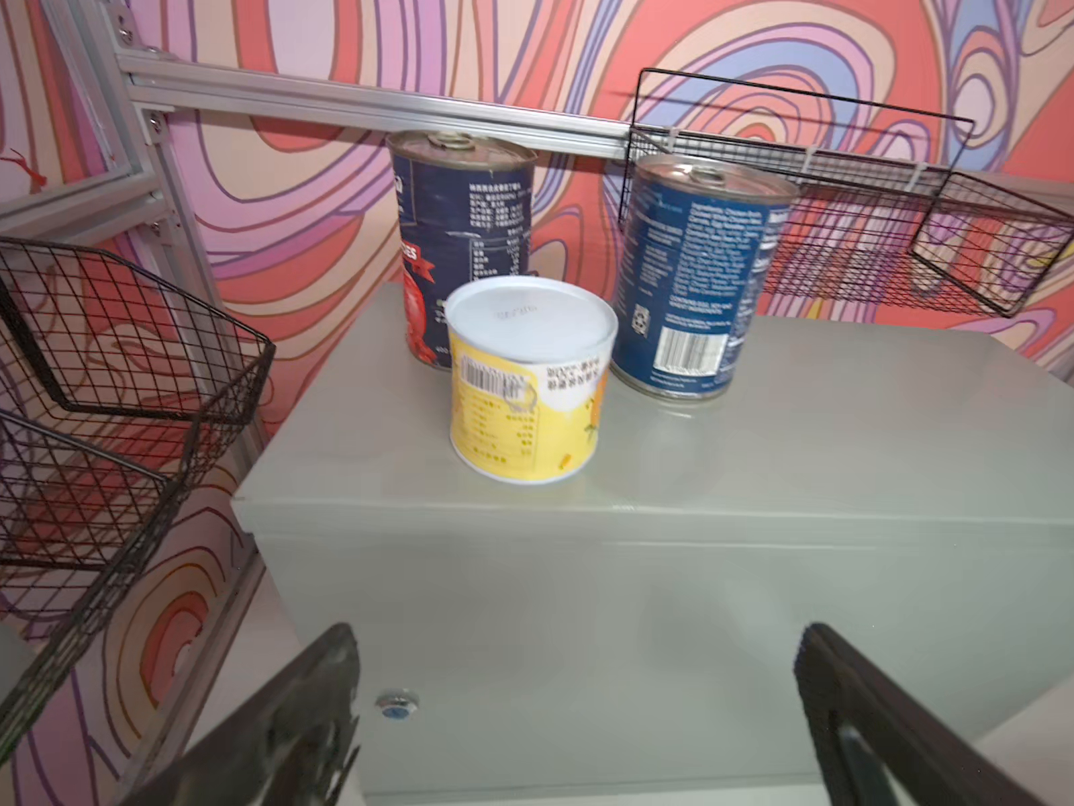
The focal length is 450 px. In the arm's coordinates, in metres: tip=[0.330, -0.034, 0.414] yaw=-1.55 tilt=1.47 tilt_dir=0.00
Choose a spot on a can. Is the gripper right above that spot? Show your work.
Can: at (465, 177)
Spot straight below the gripper: (550, 772)
Gap right in the image ≈ -0.056 m
Gap up in the image ≈ 0.175 m
Image right, in the arm's axes = (cos(yaw), sin(yaw)) = (cos(-1.55), sin(-1.55)) = (0.021, -1.000)
Image up, in the arm's axes = (-sin(yaw), cos(yaw)) = (1.000, 0.021)
Move = gap right × image right + gap up × image up = -0.056 × (0.021, -1.000) + 0.175 × (1.000, 0.021) = (0.174, 0.060) m
Target = tip + move = (0.330, -0.034) + (0.174, 0.060) = (0.504, 0.026) m
Length of the move = √(0.174² + 0.060²) = 0.184 m
Lined up (within 0.02 m)? 0.184 ≥ 0.02, so no
